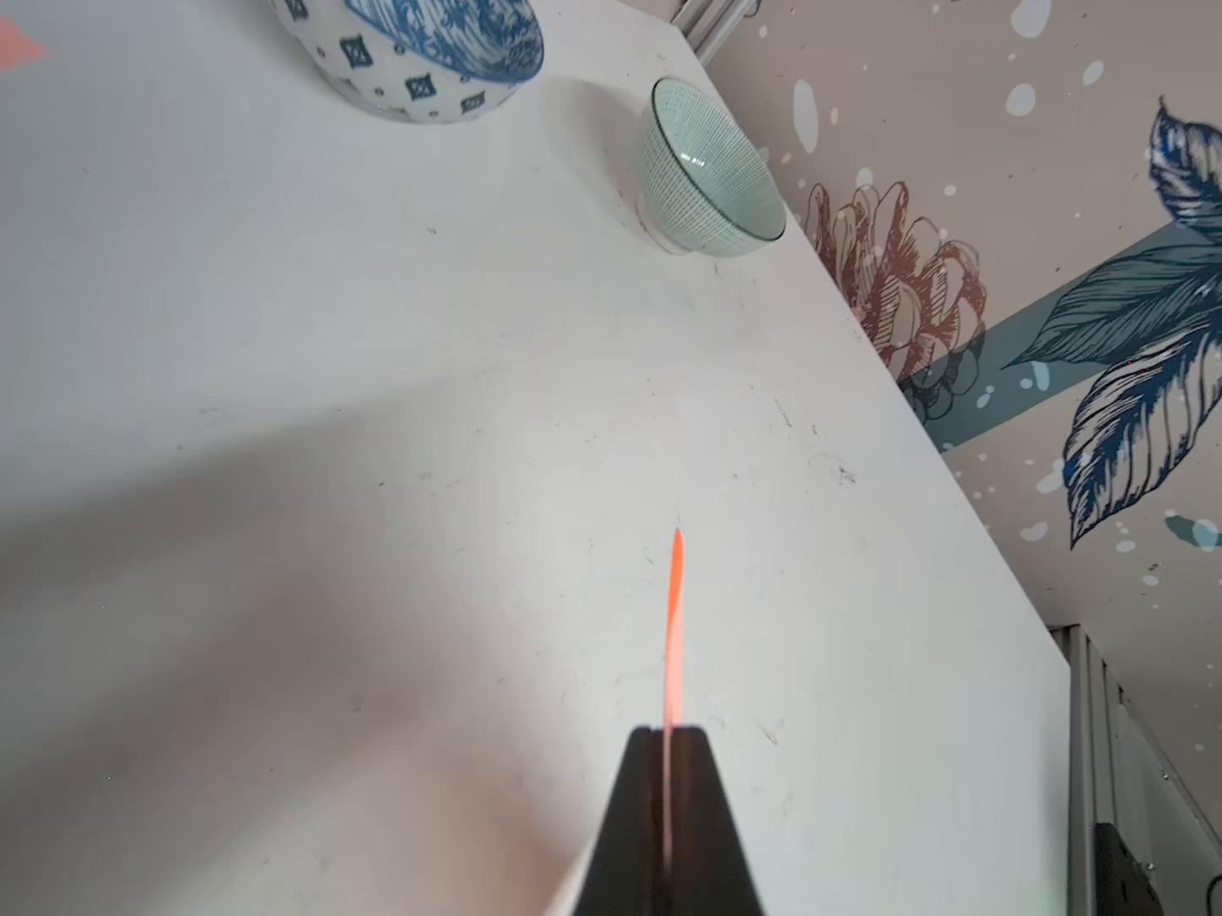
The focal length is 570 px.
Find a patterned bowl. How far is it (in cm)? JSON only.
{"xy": [410, 16], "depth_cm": 27.7}
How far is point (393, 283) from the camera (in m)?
0.225
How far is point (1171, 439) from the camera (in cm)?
51.5
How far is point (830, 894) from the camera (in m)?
0.236
